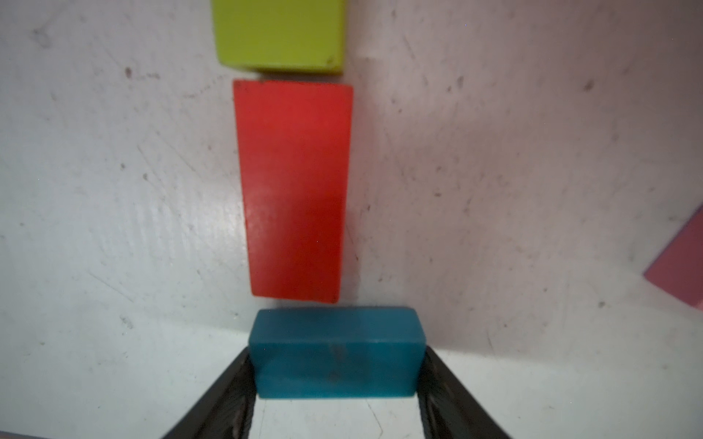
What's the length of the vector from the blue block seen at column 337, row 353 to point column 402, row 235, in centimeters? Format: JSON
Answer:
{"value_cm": 4.4}
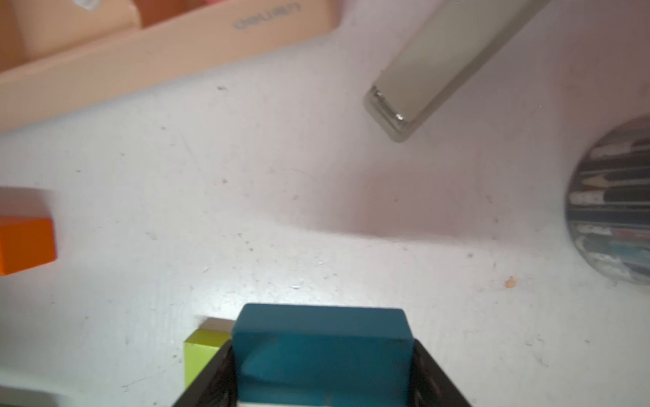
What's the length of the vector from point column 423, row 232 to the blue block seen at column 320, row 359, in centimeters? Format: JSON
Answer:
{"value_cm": 9.4}
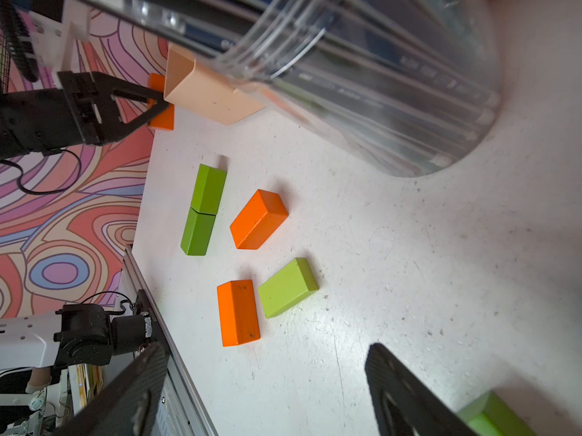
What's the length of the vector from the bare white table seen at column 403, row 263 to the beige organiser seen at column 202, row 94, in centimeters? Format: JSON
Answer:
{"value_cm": 25.2}
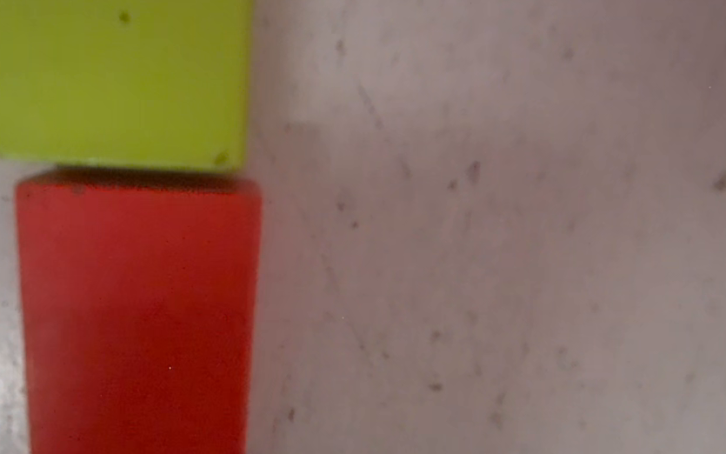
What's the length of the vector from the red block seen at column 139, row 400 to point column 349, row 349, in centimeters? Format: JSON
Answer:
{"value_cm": 3.3}
